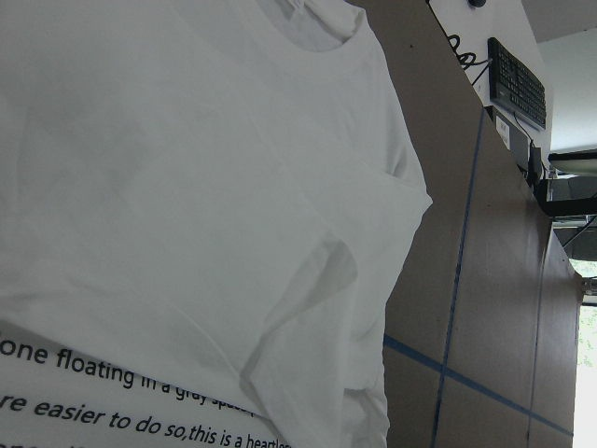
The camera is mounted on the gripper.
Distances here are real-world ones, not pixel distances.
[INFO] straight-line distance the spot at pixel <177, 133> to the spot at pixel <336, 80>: 178 mm
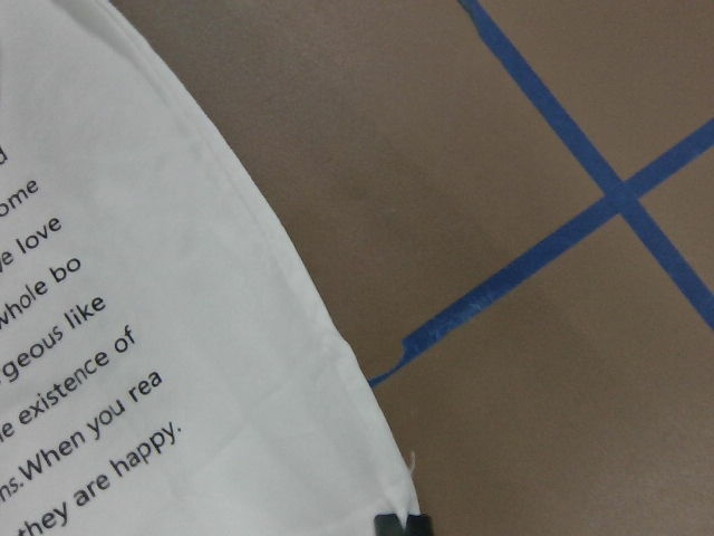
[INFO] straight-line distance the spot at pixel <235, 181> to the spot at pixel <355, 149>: 60 mm
